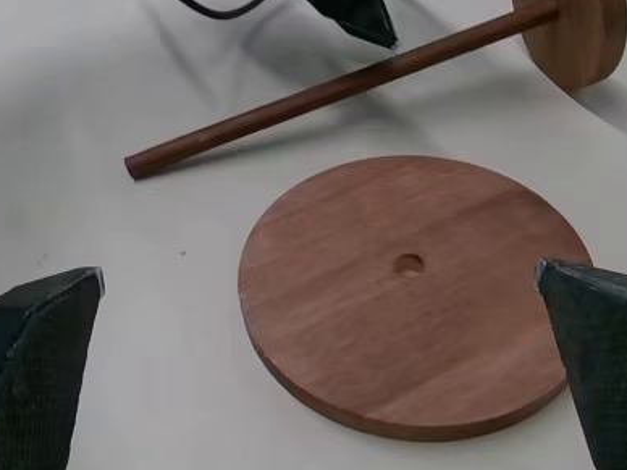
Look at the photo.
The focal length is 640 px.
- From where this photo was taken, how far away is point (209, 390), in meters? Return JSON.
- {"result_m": 0.236}
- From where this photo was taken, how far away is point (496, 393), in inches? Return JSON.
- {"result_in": 8.6}
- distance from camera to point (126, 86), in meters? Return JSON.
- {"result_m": 0.379}
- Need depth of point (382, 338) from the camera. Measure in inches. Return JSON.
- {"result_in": 9.3}
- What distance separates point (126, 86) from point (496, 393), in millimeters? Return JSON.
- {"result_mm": 277}
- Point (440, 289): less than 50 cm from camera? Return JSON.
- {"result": true}
